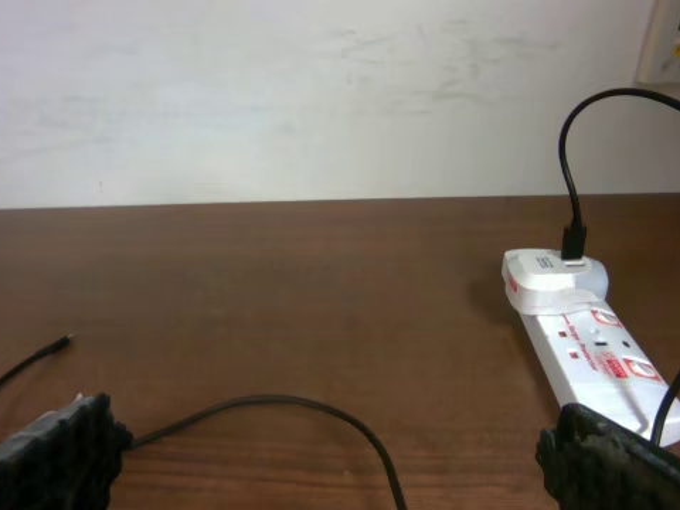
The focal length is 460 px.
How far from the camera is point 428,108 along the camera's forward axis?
1.858ft

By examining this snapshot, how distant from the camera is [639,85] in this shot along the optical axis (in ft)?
1.782

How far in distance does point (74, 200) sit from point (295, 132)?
1.094 feet

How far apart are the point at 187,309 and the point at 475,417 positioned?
264mm

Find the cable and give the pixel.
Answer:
(309, 403)

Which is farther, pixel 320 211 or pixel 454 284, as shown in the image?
pixel 320 211

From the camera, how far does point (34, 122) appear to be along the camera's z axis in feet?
1.936

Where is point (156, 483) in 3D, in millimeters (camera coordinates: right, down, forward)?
(-108, 135, 270)

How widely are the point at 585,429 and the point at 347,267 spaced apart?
39.5 cm

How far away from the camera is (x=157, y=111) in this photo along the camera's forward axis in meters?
0.579

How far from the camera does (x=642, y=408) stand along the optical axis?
0.272 metres

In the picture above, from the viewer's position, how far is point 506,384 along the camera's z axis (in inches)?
12.83

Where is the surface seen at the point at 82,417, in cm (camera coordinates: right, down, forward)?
(-4.7, 2.9, 8.3)

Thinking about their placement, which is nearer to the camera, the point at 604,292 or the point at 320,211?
the point at 604,292

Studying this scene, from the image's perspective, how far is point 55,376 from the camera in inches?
13.85

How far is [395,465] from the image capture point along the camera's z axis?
0.275m

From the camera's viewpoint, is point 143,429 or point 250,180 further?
point 250,180
